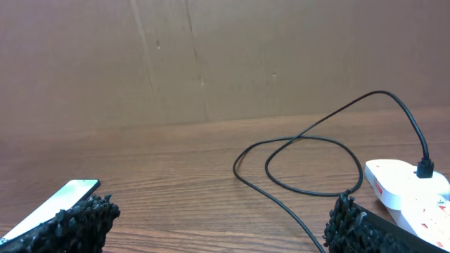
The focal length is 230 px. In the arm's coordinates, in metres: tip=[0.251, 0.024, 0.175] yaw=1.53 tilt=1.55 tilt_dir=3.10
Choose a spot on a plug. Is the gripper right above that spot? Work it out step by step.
Plug: at (425, 165)
Where the gripper would land: below the picture
Error right in the picture ≈ 0.227 m
Error up in the picture ≈ 0.153 m
Picture right, in the arm's axes = (cos(yaw), sin(yaw)) = (cos(1.53), sin(1.53)) = (0.041, 0.999)
Picture up, in the arm's axes = (-sin(yaw), cos(yaw)) = (-0.999, 0.041)
Move = error right * picture right + error up * picture up = 0.227 * (0.041, 0.999) + 0.153 * (-0.999, 0.041) = (-0.144, 0.233) m
New position = tip + move = (0.251, 0.024) + (-0.144, 0.233) = (0.107, 0.257) m
Length of the move = sqrt((-0.144)^2 + 0.233^2) = 0.274 m
Lined up (within 0.02 m)? 0.274 >= 0.02, so no
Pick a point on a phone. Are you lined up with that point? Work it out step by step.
Phone: at (79, 189)
Where the gripper would land: below the picture
Error right in the picture ≈ -0.309 m
Error up in the picture ≈ 0.271 m
Picture right, in the arm's axes = (cos(yaw), sin(yaw)) = (cos(1.53), sin(1.53)) = (0.041, 0.999)
Picture up, in the arm's axes = (-sin(yaw), cos(yaw)) = (-0.999, 0.041)
Move = error right * picture right + error up * picture up = -0.309 * (0.041, 0.999) + 0.271 * (-0.999, 0.041) = (-0.283, -0.298) m
New position = tip + move = (0.251, 0.024) + (-0.283, -0.298) = (-0.032, -0.274) m
Length of the move = sqrt((-0.283)^2 + (-0.298)^2) = 0.411 m
Lined up (within 0.02 m)? 0.411 >= 0.02, so no
